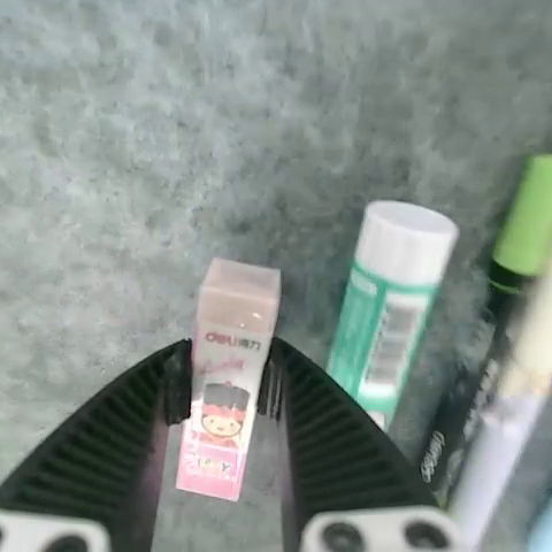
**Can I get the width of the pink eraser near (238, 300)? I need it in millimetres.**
16 mm

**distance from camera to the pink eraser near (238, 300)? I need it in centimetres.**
11.2 cm

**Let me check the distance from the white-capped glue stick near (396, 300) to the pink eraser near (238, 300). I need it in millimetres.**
36 mm

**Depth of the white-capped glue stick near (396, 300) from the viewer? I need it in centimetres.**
11.7 cm

